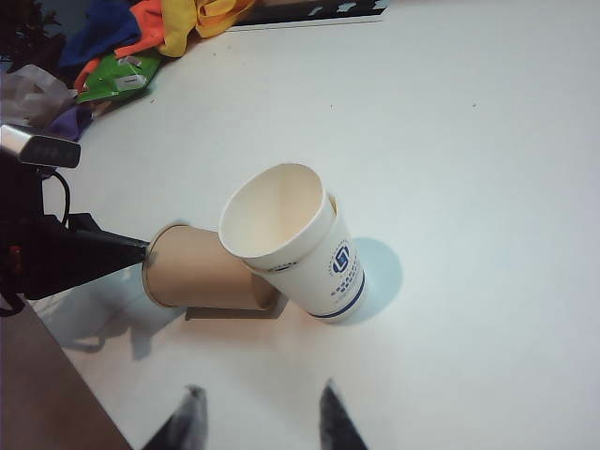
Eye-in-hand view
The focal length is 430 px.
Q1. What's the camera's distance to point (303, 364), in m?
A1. 0.31

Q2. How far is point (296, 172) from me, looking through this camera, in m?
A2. 0.27

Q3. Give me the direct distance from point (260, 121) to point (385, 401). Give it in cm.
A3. 39

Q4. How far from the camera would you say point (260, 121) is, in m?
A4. 0.55

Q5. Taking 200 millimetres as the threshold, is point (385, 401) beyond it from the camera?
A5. Yes

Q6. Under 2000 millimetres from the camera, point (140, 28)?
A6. Yes

